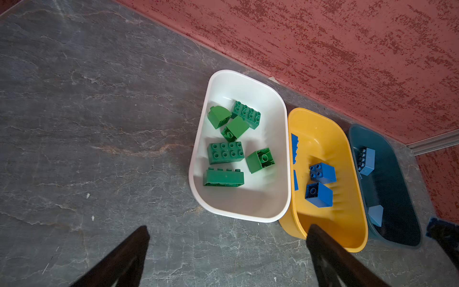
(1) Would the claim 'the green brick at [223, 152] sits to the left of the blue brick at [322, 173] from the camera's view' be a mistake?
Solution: No.
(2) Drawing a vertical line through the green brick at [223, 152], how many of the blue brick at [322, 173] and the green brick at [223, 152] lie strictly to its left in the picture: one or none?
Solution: None.
